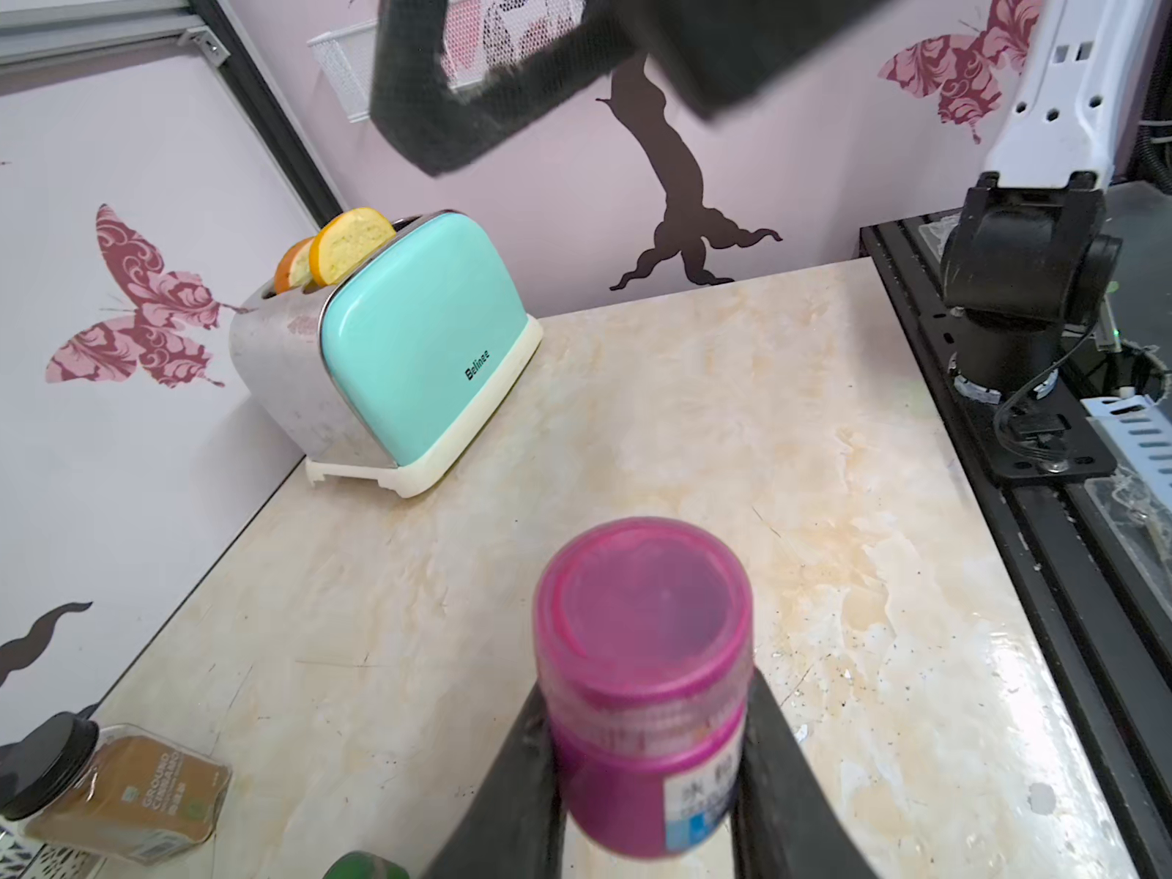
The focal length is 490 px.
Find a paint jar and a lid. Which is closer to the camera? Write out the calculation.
Paint jar: pixel (642, 614), depth ≈ 6.9 cm
Lid: pixel (56, 755), depth ≈ 26.2 cm
Depths: 6.9 < 26.2
Answer: paint jar
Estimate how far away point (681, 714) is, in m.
0.062
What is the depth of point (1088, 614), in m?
0.274
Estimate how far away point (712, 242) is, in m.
0.697
